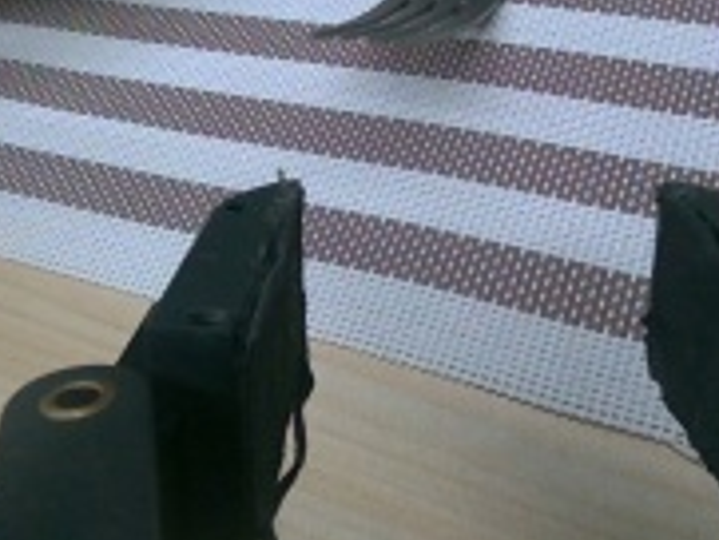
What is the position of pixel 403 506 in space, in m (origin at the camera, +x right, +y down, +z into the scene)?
(0.007, 0.036, 0.135)

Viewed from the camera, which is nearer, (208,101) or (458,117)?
(458,117)

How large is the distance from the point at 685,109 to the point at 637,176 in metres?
0.02

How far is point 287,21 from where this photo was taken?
0.19 meters

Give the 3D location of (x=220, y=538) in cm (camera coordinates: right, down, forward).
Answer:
(-1.2, 2.3, 7.7)

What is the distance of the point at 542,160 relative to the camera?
157 mm

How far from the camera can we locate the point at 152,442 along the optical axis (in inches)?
2.58

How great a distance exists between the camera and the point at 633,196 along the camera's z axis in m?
0.15

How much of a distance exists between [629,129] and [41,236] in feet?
0.39

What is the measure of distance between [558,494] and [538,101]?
0.07 meters

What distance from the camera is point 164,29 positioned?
20.3 centimetres

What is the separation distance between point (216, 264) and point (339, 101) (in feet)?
0.33

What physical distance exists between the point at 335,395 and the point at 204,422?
75mm

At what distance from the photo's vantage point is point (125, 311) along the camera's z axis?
0.17 metres

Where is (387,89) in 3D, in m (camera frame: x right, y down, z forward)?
(0.006, -0.037, 0.176)

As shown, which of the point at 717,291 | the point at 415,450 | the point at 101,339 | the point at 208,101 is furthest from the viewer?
the point at 208,101

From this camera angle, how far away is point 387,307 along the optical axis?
151 mm

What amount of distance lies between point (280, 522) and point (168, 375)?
7.3cm

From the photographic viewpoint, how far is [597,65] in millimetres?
164

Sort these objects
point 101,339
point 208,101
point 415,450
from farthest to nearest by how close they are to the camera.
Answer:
point 208,101
point 101,339
point 415,450

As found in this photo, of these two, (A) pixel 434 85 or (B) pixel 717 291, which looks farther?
(A) pixel 434 85

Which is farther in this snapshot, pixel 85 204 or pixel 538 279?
pixel 85 204

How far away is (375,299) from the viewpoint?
0.15 metres
